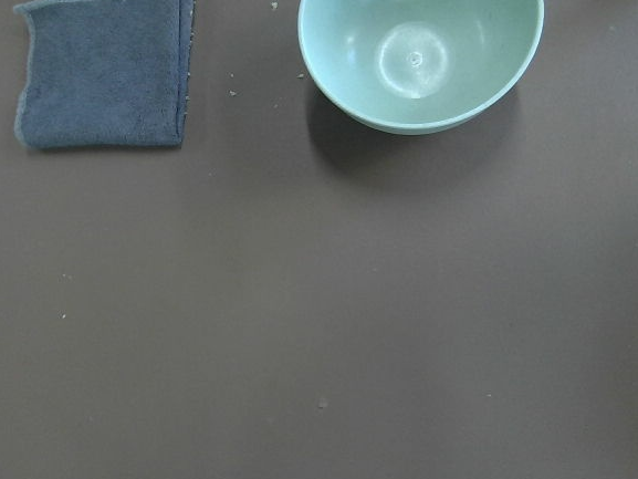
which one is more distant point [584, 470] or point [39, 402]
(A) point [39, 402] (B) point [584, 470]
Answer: (A) point [39, 402]
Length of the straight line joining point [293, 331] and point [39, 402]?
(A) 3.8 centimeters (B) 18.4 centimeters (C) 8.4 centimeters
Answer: (B) 18.4 centimeters
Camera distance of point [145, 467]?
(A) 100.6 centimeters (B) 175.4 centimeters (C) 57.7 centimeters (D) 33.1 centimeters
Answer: (D) 33.1 centimeters
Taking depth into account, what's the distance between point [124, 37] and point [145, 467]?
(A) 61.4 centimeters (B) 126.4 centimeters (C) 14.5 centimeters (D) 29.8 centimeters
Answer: (D) 29.8 centimeters
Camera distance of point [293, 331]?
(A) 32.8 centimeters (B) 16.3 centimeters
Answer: (A) 32.8 centimeters
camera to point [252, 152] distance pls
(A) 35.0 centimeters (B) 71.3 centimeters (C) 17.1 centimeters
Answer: (A) 35.0 centimeters
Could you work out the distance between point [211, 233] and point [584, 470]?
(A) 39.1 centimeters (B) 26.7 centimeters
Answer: (B) 26.7 centimeters
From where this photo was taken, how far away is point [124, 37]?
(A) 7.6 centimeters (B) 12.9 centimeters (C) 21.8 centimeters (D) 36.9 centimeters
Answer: (D) 36.9 centimeters
